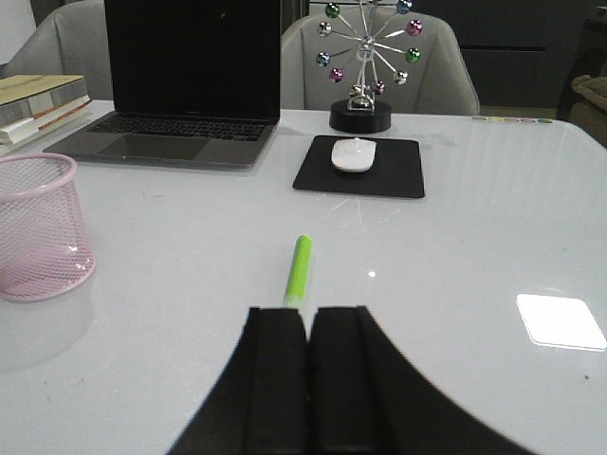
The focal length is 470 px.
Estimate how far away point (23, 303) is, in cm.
39.2
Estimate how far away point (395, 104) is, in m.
1.03
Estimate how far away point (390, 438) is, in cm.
7.3
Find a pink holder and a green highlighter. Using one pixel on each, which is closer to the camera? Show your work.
Pink holder: at (38, 226), depth: about 37.0 cm
Green highlighter: at (299, 269), depth: about 41.8 cm
Comparison: 37.0 < 41.8
Answer: pink holder
